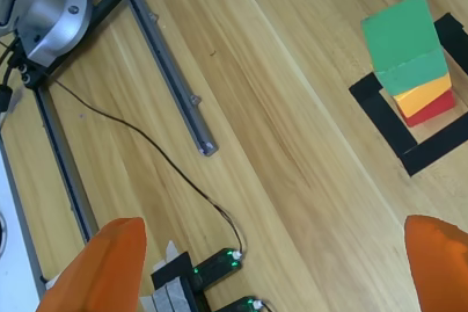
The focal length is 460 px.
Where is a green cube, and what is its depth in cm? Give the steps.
Position in the image: (406, 51)
Edges: (391, 7), (417, 86)
Size in pixels = √((417 − 391)² + (86 − 7)²) = 83 px
True size ≈ 5.2 cm
Depth = focal length × true size ÷ size in pixels = 460 × 5.2 ÷ 83 = 28.8 cm
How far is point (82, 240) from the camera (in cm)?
55.9
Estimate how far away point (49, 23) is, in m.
0.564
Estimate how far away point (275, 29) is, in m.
0.465
